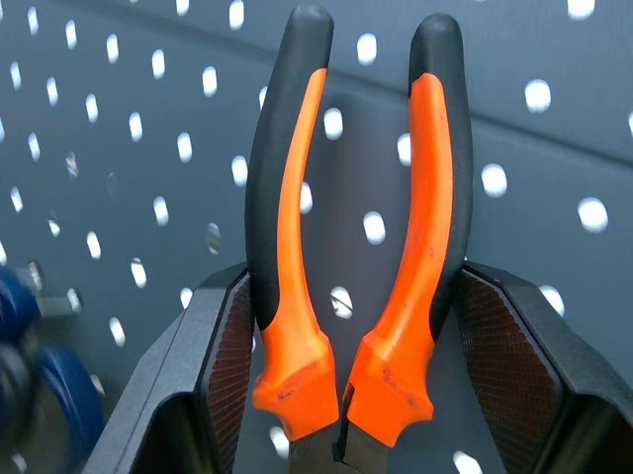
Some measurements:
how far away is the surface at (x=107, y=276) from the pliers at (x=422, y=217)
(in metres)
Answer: 0.115 metres.
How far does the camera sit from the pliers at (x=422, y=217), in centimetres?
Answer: 8.7 centimetres.
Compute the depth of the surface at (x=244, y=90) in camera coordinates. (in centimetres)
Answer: 12.7 centimetres.
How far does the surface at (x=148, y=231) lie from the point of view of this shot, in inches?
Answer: 5.3 inches.
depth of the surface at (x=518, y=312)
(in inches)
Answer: 2.8 inches.
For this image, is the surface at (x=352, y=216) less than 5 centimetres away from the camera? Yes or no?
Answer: No.
